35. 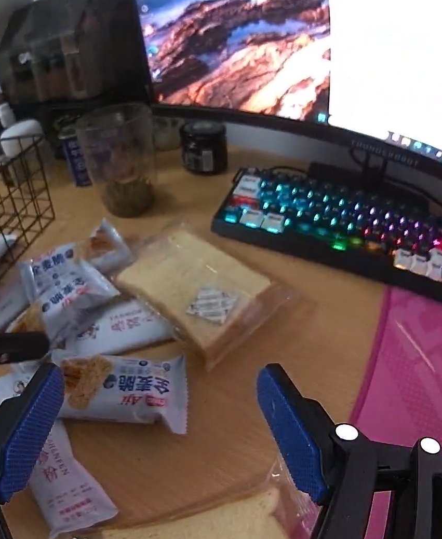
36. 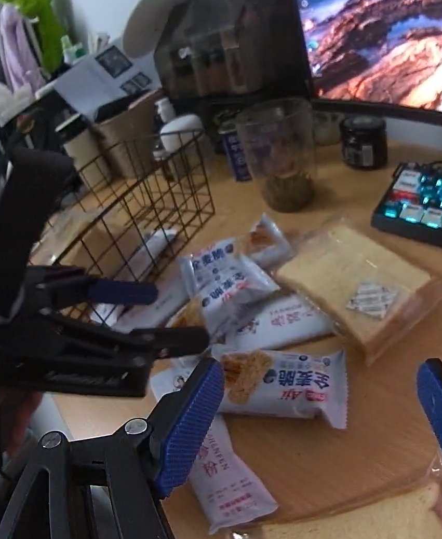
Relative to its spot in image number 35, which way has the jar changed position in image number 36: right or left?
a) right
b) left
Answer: a)
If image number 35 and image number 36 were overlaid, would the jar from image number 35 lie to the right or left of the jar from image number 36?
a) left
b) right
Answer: a)
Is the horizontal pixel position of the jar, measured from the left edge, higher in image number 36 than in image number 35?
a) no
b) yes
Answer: b)
